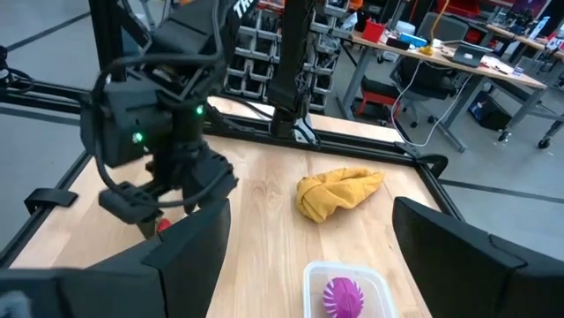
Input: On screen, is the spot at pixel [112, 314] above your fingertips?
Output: No.
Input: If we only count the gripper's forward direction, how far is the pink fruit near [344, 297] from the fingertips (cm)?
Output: ~18.9 cm.
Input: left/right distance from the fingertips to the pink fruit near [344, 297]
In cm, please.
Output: Right by 6.9 cm.
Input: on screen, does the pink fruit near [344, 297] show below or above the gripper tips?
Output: Below.
